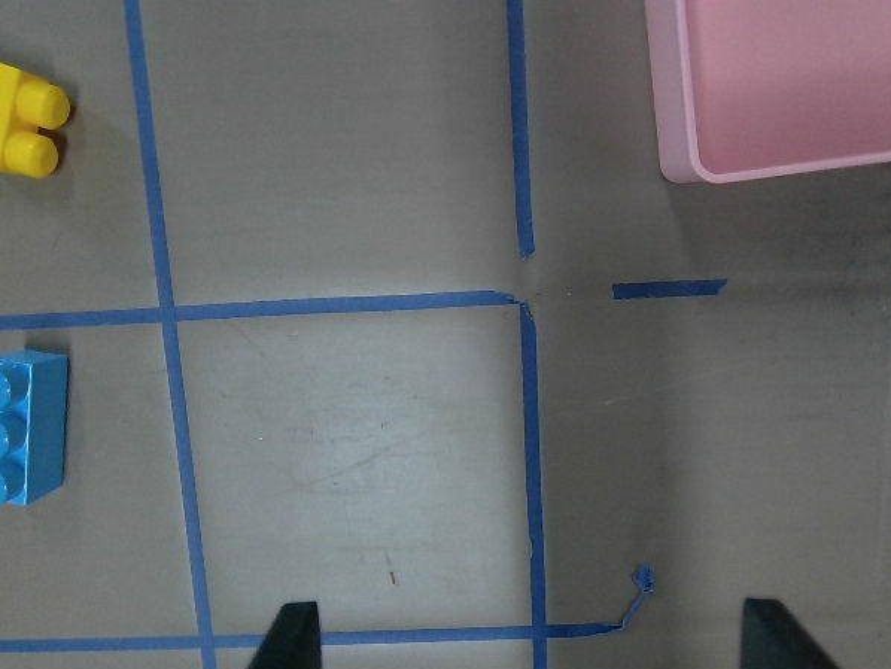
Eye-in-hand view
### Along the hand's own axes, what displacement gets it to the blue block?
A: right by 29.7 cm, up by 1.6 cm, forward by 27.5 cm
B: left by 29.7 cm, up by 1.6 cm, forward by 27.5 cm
B

